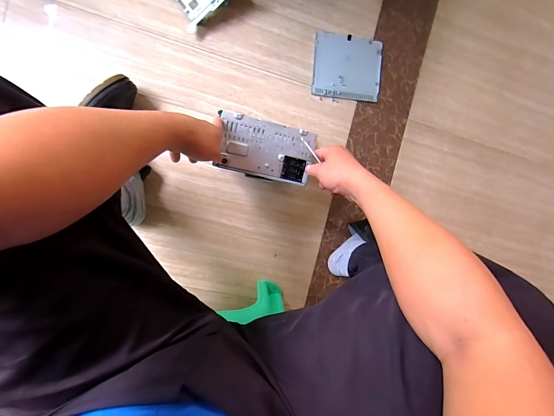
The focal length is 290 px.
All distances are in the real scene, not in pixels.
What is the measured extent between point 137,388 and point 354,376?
0.24m

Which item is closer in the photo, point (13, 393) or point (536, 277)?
point (13, 393)

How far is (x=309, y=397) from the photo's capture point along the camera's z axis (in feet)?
1.14

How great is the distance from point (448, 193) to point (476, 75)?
338 mm

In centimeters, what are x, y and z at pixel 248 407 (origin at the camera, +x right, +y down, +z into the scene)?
(-3.2, 22.4, 32.4)

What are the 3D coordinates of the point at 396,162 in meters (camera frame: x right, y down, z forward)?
(0.327, -0.125, 0.788)

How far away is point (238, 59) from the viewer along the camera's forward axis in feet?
2.31

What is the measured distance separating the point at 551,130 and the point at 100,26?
1.23 m

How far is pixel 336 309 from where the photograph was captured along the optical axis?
16.82 inches

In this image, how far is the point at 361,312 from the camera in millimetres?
394

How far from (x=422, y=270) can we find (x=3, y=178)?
1.108ft

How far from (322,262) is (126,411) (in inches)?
22.03

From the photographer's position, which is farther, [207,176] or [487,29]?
[487,29]

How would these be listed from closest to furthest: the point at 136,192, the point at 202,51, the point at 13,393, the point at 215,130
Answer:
the point at 13,393, the point at 215,130, the point at 136,192, the point at 202,51

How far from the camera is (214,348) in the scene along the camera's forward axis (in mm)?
367

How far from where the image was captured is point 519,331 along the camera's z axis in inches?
9.56

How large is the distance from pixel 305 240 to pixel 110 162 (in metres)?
0.57

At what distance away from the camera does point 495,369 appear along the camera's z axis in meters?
0.21

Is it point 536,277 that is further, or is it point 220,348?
point 536,277

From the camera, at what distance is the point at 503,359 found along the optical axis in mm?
219

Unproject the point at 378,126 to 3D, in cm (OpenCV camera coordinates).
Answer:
(27.1, -21.8, 77.2)

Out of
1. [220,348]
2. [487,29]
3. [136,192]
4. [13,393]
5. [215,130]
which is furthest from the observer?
[487,29]

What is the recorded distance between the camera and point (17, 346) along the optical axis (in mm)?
259
